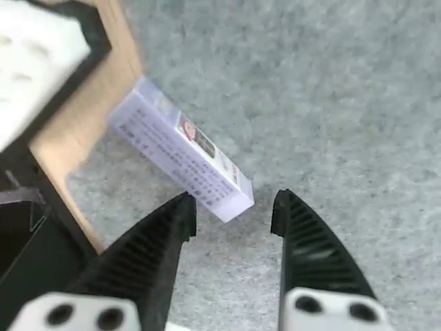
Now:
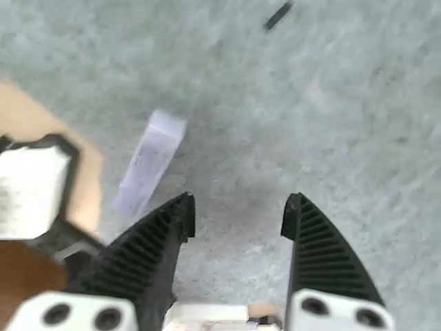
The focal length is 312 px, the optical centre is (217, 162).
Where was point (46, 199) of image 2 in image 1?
[19, 93]
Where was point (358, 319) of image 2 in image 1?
on the gripper
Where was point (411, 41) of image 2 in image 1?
out of view
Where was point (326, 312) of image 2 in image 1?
on the gripper
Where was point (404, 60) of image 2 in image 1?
out of view
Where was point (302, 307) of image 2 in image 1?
on the gripper
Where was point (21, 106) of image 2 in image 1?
out of view
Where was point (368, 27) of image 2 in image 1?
out of view
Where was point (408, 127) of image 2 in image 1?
out of view
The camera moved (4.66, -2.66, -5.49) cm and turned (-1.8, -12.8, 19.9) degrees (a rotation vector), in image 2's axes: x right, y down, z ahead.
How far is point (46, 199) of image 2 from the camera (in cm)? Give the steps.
Same point in image 1: (19, 93)
Lens distortion: small
Without the rotation = (19, 93) rotated by (1.8, 12.8, -19.9) degrees = (93, 144)
Shift in y = 144 - 199 = -55 px
Pixels from centre = 144 - 162 = -18 px
Depth = (focal length · move down - pixels from centre · move ahead) / shift = (312 · (-2.66) - (-18) · (-5.49)) / (-55) = (-829.92 - 98.82) / (-55) = -928.74 / (-55) = 16.9 cm
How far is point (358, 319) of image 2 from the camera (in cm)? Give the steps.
Same point in image 1: it moves with the camera, so can't triangulate
Depth ≈ 7.2 cm
